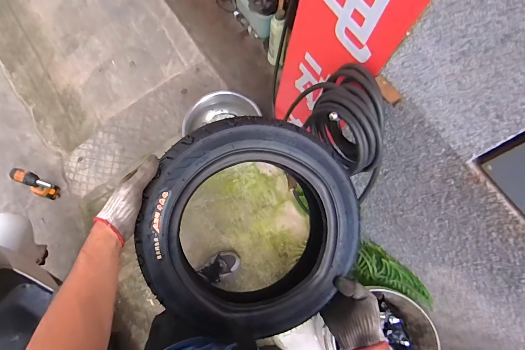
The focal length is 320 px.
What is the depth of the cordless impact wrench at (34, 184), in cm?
159.7
